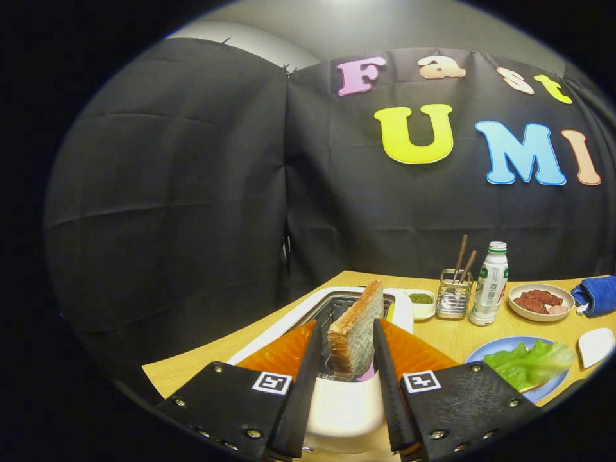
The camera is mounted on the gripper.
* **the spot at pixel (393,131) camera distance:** 71.6 centimetres
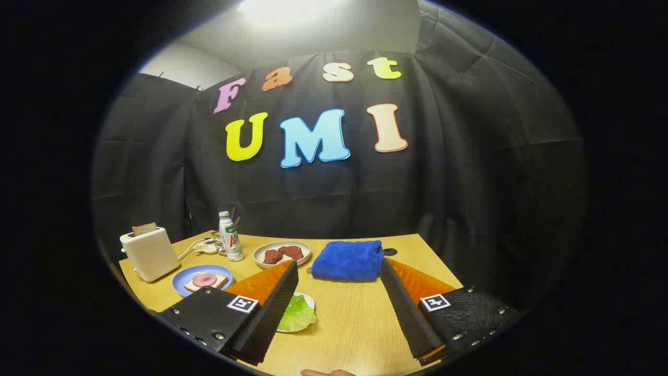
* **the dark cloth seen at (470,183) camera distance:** 58.3 centimetres
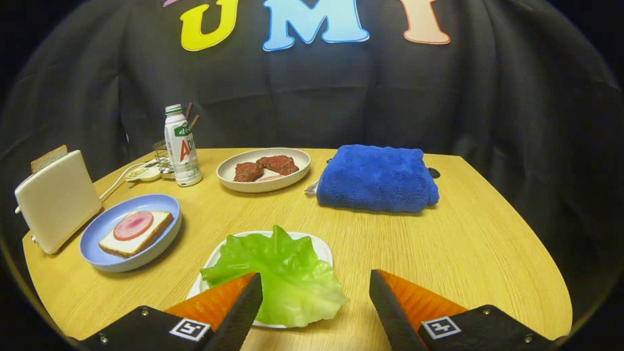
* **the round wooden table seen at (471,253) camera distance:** 20.5 centimetres
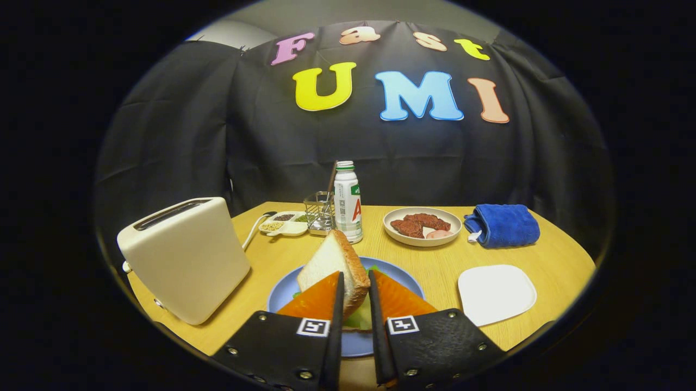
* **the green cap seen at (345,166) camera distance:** 37.5 centimetres
